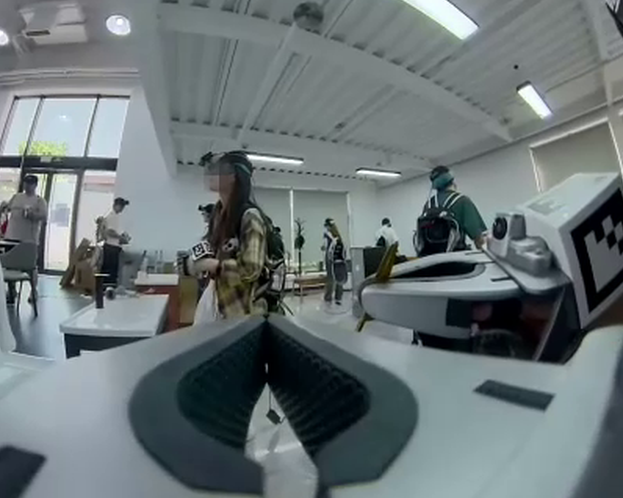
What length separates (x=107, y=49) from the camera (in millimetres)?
2661

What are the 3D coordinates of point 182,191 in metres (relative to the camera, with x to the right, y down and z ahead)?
(-2.696, -1.145, 4.357)

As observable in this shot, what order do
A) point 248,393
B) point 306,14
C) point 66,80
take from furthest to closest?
1. point 66,80
2. point 306,14
3. point 248,393

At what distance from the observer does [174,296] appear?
2.014m

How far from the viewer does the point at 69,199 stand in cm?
327.2

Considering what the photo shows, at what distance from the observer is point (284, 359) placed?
0.099 m

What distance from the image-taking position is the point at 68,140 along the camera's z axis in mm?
3038

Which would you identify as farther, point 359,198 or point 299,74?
point 359,198

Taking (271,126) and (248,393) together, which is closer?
(248,393)

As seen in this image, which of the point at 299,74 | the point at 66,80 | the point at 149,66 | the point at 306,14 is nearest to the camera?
the point at 306,14

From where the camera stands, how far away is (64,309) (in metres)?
1.915

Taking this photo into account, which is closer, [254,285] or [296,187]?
[254,285]

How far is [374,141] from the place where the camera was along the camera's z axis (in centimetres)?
415.7

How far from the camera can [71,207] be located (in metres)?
3.308

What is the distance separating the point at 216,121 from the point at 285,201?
2900mm

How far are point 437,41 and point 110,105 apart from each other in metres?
6.227

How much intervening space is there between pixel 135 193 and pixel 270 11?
13.878 feet

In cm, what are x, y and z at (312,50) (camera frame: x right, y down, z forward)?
(7.9, -163.4, 156.3)

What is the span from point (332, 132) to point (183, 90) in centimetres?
243.7

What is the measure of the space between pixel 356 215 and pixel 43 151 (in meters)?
7.672

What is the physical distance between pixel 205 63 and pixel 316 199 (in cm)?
441.2

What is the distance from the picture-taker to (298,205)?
18.663 feet

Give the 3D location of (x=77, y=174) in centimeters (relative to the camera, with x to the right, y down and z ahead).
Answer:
(-488.9, -136.7, 329.9)
